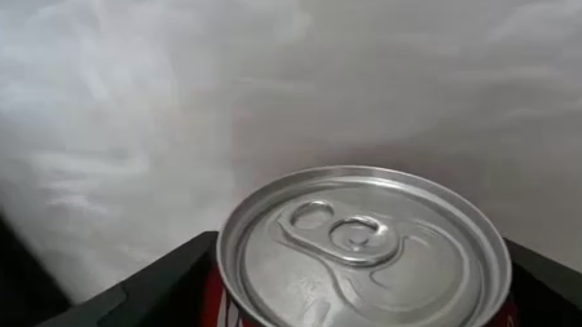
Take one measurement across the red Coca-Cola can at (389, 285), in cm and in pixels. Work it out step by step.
True size ≈ 5.6 cm
Edge pixels: (207, 285), (510, 285)
Size in the image = 510 - 207 = 303 px
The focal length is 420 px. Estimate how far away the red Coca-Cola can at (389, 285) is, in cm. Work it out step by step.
Depth = focal length * true size / size in the image = 420 * 5.6 / 303 = 7.8 cm
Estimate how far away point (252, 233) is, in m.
0.087
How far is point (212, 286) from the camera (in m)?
0.081
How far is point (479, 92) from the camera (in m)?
0.099
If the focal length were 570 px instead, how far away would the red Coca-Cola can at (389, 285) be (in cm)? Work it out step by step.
Depth = focal length * true size / size in the image = 570 * 5.6 / 303 = 10.5 cm
